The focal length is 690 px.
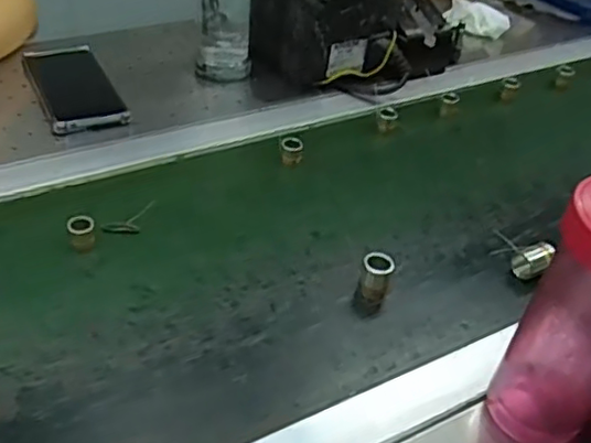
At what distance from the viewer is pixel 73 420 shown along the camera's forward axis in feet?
1.340

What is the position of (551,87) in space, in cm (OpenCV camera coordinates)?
(32.3, -16.9, 88.3)

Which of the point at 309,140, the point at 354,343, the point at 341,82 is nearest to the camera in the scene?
the point at 354,343

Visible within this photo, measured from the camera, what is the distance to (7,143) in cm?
62.0

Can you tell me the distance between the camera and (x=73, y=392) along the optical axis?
42.5 centimetres

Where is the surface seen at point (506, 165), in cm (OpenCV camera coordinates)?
(21.4, -5.6, 70.7)

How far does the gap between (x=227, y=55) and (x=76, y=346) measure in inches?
16.92

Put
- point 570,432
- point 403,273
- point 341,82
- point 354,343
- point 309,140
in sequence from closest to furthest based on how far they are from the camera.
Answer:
point 570,432
point 354,343
point 403,273
point 309,140
point 341,82

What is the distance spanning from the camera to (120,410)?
1.372 ft

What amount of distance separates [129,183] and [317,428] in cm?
34.4

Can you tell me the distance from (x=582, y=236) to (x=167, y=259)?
0.305 metres

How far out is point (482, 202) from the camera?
650 millimetres

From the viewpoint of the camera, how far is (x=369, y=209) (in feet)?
2.043

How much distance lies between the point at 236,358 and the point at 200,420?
54mm

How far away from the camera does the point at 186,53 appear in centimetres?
82.6

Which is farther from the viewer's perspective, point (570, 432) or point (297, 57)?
point (297, 57)

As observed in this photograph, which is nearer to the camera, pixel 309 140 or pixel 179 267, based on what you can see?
pixel 179 267

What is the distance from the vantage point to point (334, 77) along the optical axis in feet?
2.531

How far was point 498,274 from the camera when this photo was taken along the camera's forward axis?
22.35 inches

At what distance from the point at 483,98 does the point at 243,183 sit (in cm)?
32.4

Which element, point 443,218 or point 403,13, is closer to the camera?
point 443,218

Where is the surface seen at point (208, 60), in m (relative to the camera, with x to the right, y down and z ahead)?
(-0.098, -0.182, 0.770)

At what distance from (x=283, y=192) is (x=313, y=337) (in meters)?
0.176
